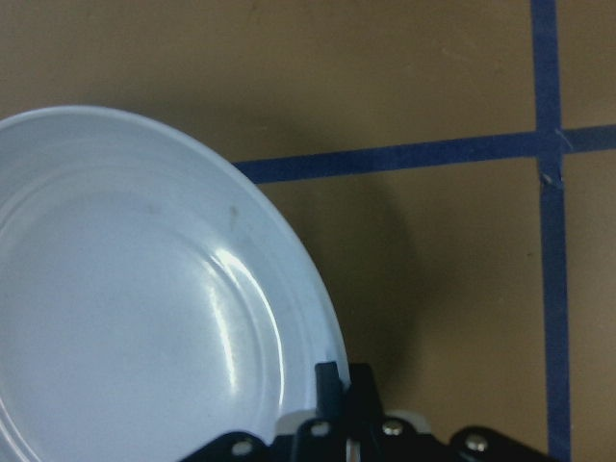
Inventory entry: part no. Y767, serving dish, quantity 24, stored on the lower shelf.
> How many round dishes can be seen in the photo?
There is one round dish.
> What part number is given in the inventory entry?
The part number is Y767.
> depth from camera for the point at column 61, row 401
~7.9 in
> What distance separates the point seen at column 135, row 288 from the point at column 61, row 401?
~2.6 in
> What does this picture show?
A white, shiny round dish sits on a brown surface marked with dark blue lines, with part of a black gripper at the bottom edge.
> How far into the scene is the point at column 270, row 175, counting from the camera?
~7.5 in
